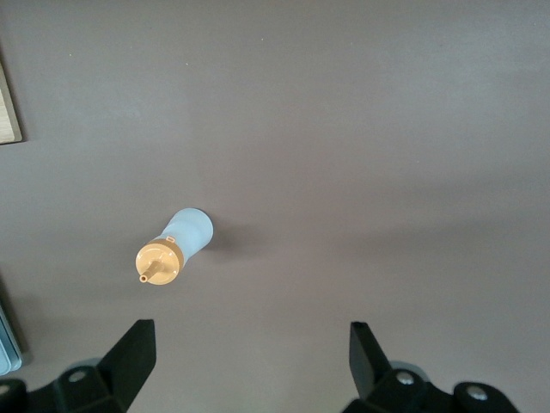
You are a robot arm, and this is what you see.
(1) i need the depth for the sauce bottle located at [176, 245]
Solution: Looks like 412 millimetres.
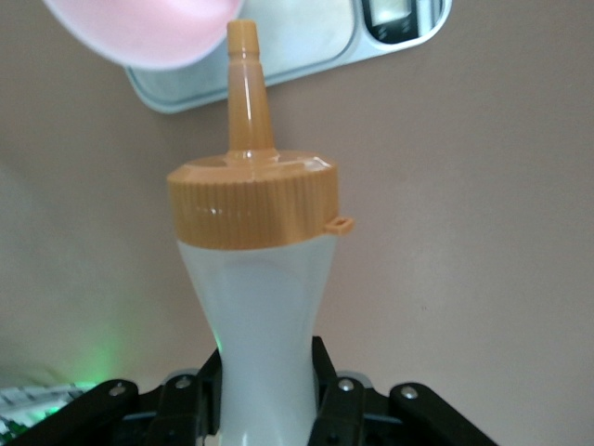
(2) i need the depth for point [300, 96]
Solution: Looks like 265 millimetres.
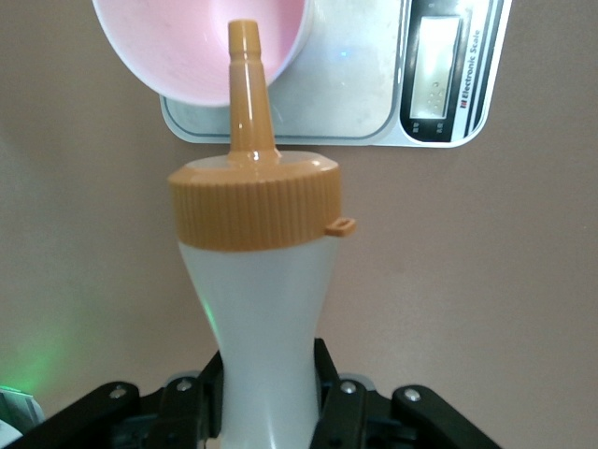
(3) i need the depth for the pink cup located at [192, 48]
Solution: Looks like 168 millimetres.
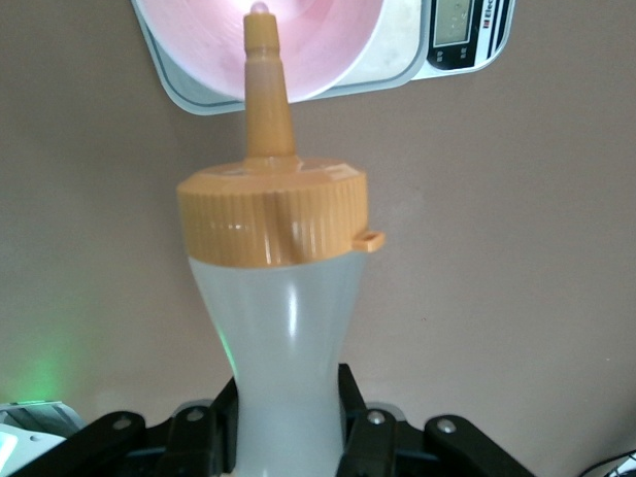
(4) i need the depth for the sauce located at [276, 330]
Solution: Looks like 101 millimetres.
